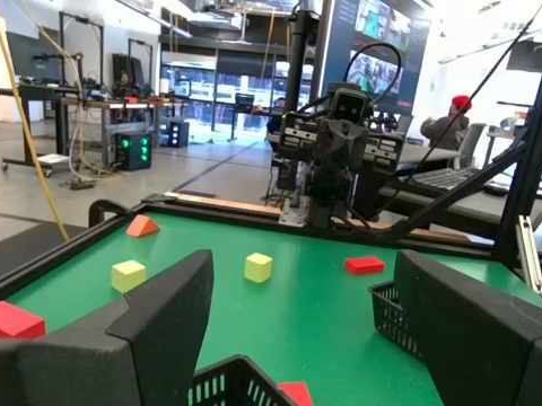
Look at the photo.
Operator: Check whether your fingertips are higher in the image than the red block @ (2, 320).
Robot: yes
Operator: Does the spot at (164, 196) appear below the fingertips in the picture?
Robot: no
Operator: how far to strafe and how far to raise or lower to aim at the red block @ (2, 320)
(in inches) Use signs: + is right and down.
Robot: -10.3, +6.4
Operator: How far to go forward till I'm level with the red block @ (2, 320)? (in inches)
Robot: 7.4
